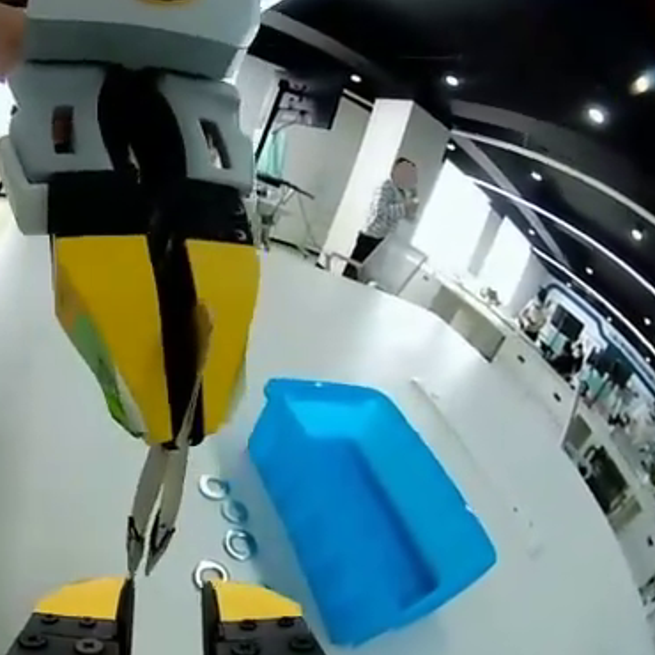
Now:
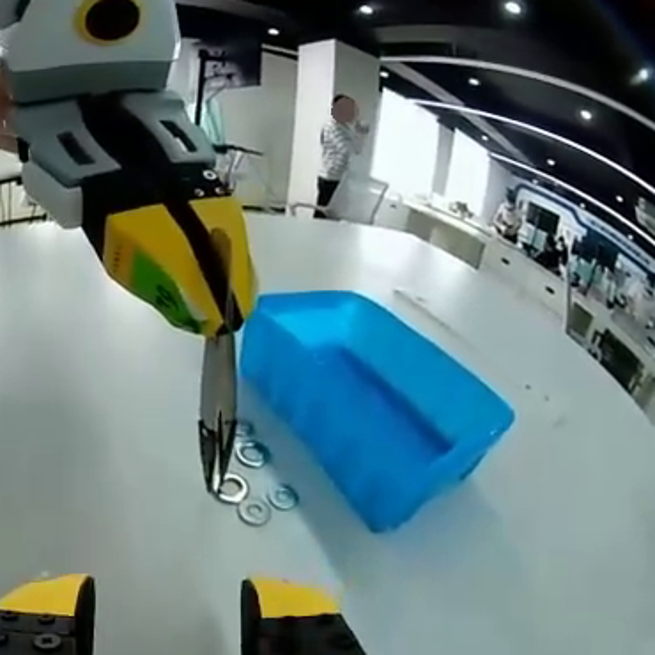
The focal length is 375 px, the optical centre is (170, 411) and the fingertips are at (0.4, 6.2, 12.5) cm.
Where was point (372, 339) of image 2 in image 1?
[384, 444]
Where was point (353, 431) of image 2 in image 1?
[343, 544]
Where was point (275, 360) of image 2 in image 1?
[283, 448]
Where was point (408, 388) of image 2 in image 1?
[406, 508]
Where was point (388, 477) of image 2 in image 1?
[366, 608]
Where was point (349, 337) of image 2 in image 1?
[362, 435]
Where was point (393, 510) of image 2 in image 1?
[361, 630]
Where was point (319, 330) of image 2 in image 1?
[333, 422]
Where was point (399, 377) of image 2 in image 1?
[400, 494]
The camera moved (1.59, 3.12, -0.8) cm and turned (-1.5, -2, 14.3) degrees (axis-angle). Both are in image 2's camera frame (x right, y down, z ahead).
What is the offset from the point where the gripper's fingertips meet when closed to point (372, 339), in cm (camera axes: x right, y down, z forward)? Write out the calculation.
Match in image 1: (384, 444)
Lens distortion: too large to triangulate
Depth by eye ≈ 26.2 cm
Right of the camera ≈ 16.0 cm
Down from the camera ≈ -5.8 cm
From the fingertips = (right, down, depth) − fingertips = (16.0, -5.8, 26.2) − (0.4, 6.2, 12.5) = (15.6, -12.0, 13.7) cm
Would closing now pinch that exact spot? no
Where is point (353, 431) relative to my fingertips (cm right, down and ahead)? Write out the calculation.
Match in image 1: (343, 544)
Lens distortion: too large to triangulate
Depth by eye ≈ 16.6 cm
Right of the camera ≈ 8.9 cm
Down from the camera ≈ 0.9 cm
From the fingertips = (right, down, depth) − fingertips = (8.9, 0.9, 16.6) − (0.4, 6.2, 12.5) = (8.5, -5.3, 4.1) cm
Would closing now pinch that exact spot? no
